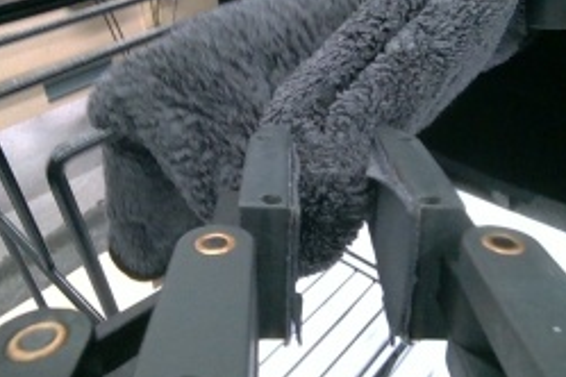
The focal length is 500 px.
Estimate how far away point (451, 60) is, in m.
0.133
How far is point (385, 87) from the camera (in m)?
0.117
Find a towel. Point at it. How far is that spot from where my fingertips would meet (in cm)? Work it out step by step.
Where the fingertips would meet: at (322, 171), depth ≈ 11.4 cm
Towel: at (437, 28), depth ≈ 13.4 cm
Ahead = object depth − fingertip depth = 13.4 − 11.4 = 2.0 cm
Right of the fingertips ≈ 3.3 cm
Down from the fingertips ≈ -3.8 cm
Total distance = √(ahead² + right² + down²) = √(2.0² + 3.3² + (-3.8)²) = 5.4 cm
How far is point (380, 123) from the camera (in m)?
0.112
